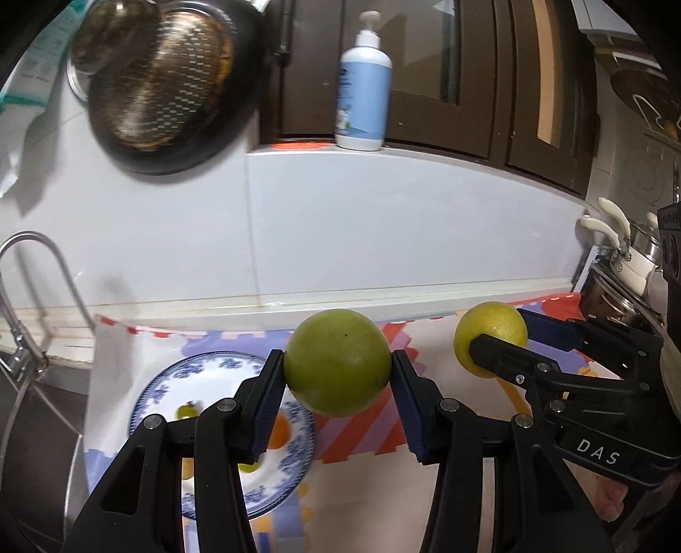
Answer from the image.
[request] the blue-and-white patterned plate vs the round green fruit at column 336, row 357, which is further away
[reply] The blue-and-white patterned plate
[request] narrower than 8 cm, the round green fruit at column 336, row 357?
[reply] Yes
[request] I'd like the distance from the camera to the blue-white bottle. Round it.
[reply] Approx. 21 cm
